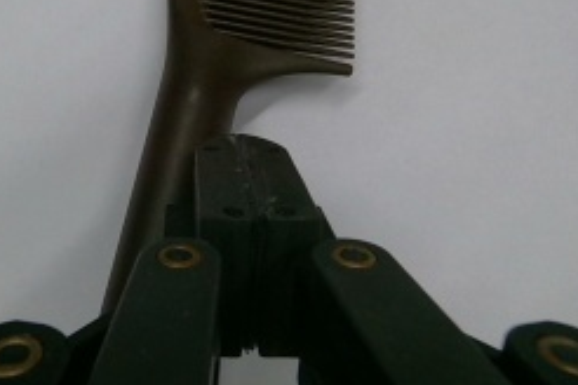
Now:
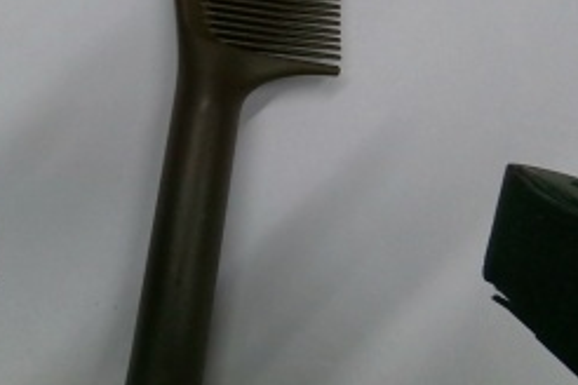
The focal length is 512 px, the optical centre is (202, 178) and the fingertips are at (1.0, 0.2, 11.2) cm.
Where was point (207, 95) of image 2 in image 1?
[198, 84]
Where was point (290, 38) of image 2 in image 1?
[296, 32]
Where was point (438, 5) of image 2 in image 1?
[463, 12]
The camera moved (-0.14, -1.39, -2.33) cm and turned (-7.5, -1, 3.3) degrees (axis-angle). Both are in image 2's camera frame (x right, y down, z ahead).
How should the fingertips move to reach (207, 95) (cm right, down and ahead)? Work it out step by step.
Same point in image 1: (198, 84)
Lens distortion: small
Without the rotation = (198, 84) rotated by (7.5, 1, -3.3) degrees = (199, 13)
Shift in y = 13 - 95 = -82 px
Pixels from centre = 13 - 178 = -165 px
Depth = (focal length * move down - pixels from centre * move ahead) / shift = (512 * (-1.39) - (-165) * (-2.33)) / (-82) = (-711.68 - 384.45) / (-82) = -1096.13 / (-82) = 13.4 cm
Right of the camera = (x - centre x) * depth / focal length = (207 - 202) * 13.4 / 512 = 0.1 cm
Down from the camera = (y - centre y) * depth / focal length = (95 - 178) * 13.4 / 512 = -2.2 cm
Offset = (right, down, depth) - fingertips = (0.1, -2.2, 13.4) - (1.0, 0.2, 11.2) = (-0.9, -2.4, 2.2) cm
Would closing now pinch that exact spot? no
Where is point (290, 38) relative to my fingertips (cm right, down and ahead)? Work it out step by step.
Same point in image 1: (296, 32)
Lens distortion: small
Without the rotation = (296, 32) rotated by (7.5, 1, -3.3) degrees = (299, -50)
Shift in y = -50 - 38 = -88 px
Pixels from centre = -50 - 178 = -228 px
Depth = (focal length * move down - pixels from centre * move ahead) / shift = (512 * (-1.39) - (-228) * (-2.33)) / (-88) = (-711.68 - 531.24) / (-88) = -1242.92 / (-88) = 14.1 cm
Right of the camera = (x - centre x) * depth / focal length = (290 - 202) * 14.1 / 512 = 2.4 cm
Down from the camera = (y - centre y) * depth / focal length = (38 - 178) * 14.1 / 512 = -3.9 cm
Offset = (right, down, depth) - fingertips = (2.4, -3.9, 14.1) - (1.0, 0.2, 11.2) = (1.4, -4.1, 2.9) cm
Would closing now pinch that exact spot? no
